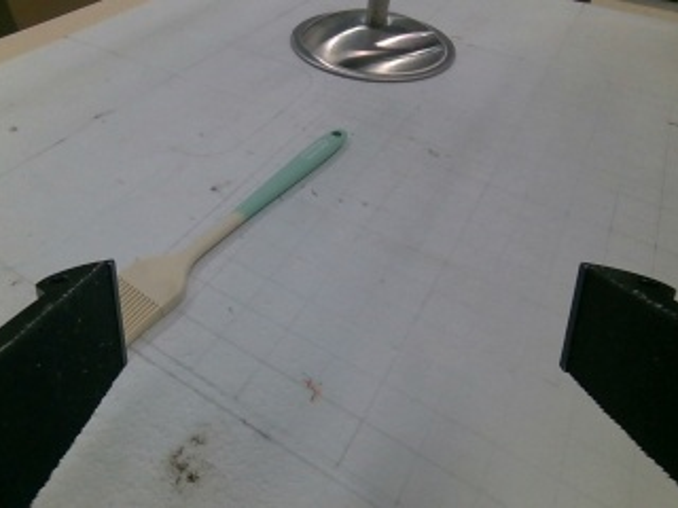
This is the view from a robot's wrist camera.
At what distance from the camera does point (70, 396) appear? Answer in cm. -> Approximately 7.2 centimeters.
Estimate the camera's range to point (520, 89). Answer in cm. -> Estimated at 38.7 centimeters.
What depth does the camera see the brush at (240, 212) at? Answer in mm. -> Estimated at 252 millimeters.
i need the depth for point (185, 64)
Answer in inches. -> Around 14.6 inches.
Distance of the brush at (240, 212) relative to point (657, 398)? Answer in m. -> ~0.212 meters
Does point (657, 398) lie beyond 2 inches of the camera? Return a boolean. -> True
